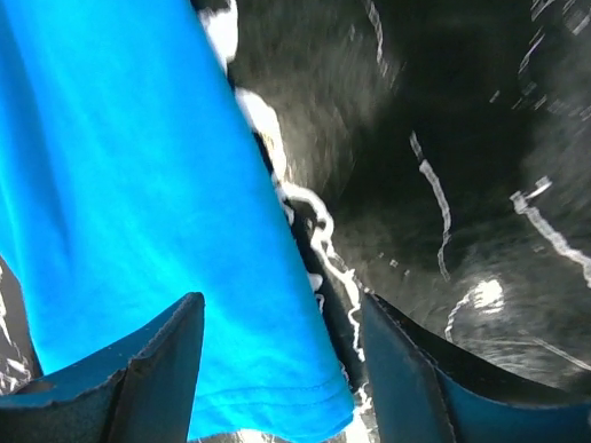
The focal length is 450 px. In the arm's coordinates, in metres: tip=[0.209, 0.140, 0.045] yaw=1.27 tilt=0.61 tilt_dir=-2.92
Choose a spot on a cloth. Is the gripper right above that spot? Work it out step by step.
Cloth: pixel (79, 120)
Where the gripper would land: (302, 276)
Offset right in the picture ≈ -0.093 m
Offset up in the picture ≈ 0.056 m
Picture right, in the arm's axes = (cos(yaw), sin(yaw)) = (cos(1.27), sin(1.27)) = (0.296, 0.955)
Picture up, in the arm's axes = (-sin(yaw), cos(yaw)) = (-0.955, 0.296)
Move = offset right × picture right + offset up × picture up = -0.093 × (0.296, 0.955) + 0.056 × (-0.955, 0.296) = (-0.081, -0.072) m
New position = tip + move = (0.209, 0.140) + (-0.081, -0.072) = (0.128, 0.068) m
Length of the move = √((-0.081)² + (-0.072)²) = 0.108 m
Lined up (within 0.02 m)? 0.108 ≥ 0.02, so no
